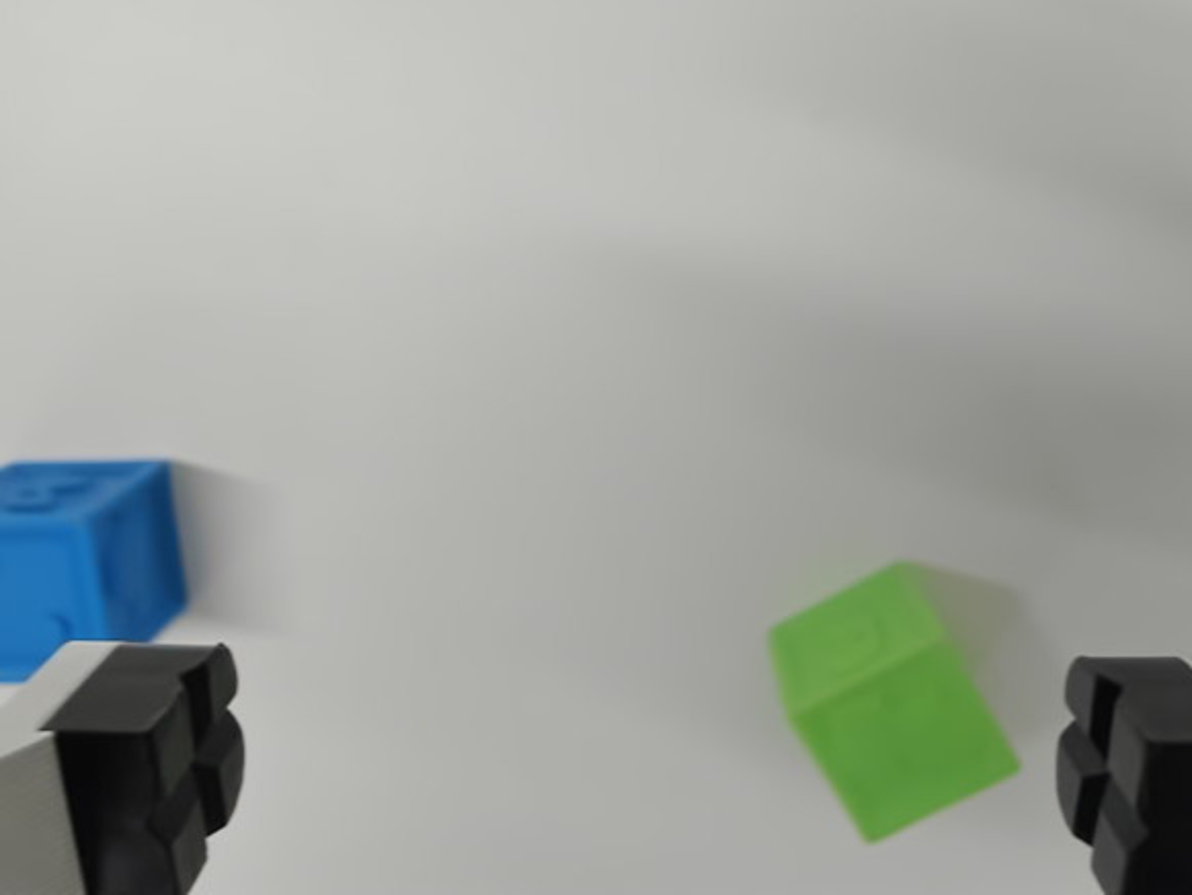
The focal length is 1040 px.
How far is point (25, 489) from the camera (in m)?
0.32
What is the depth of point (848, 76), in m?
0.31
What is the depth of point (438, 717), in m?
0.37
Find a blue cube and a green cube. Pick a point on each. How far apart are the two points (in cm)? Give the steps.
Blue cube: pixel (89, 530), depth: about 30.1 cm
Green cube: pixel (887, 709), depth: about 30.0 cm
Difference in the image plane: about 23.5 cm
Depth difference = 30.1 - 30.0 = 0.1 cm
Total distance = sqrt(difference in the image plane^2 + depth difference^2) = sqrt(23.5^2 + 0.1^2) = 23.5 cm
